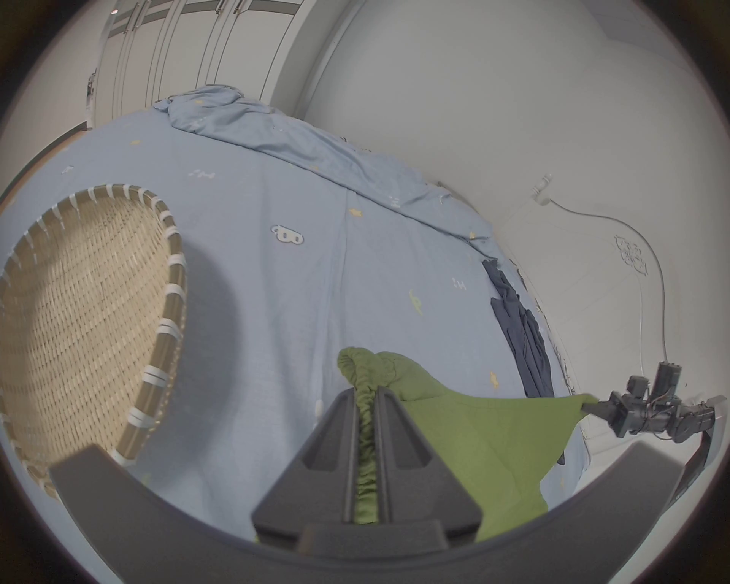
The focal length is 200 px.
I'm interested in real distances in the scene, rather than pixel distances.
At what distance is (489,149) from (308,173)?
5.085 ft

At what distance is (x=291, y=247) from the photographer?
0.879 ft

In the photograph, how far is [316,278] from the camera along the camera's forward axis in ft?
0.849

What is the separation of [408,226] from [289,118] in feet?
1.697

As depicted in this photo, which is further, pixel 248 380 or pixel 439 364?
pixel 439 364

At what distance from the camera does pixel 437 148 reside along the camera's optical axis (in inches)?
47.42

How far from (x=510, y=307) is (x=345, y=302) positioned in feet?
1.833

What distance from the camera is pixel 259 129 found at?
0.397 metres

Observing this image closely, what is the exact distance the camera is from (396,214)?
1.721 ft

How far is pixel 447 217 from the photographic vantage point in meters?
0.633

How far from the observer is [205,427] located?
110 mm

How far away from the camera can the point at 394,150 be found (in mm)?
1241

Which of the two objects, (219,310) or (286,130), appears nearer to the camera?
(219,310)

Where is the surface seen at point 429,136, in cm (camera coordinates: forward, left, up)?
(114.5, -45.8, 110.8)

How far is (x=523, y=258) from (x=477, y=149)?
925mm

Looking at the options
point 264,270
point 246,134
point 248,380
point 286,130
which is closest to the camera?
point 248,380

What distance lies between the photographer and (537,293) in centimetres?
83.4

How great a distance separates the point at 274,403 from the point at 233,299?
0.116 meters

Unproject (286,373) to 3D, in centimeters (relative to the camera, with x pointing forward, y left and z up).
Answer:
(17.2, 7.6, -7.9)

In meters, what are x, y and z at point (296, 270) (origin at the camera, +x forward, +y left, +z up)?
(0.249, 0.090, 0.028)

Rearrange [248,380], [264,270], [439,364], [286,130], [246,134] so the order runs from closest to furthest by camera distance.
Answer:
[248,380] → [264,270] → [439,364] → [246,134] → [286,130]

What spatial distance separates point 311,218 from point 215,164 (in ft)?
0.811

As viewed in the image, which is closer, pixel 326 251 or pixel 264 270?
pixel 264 270
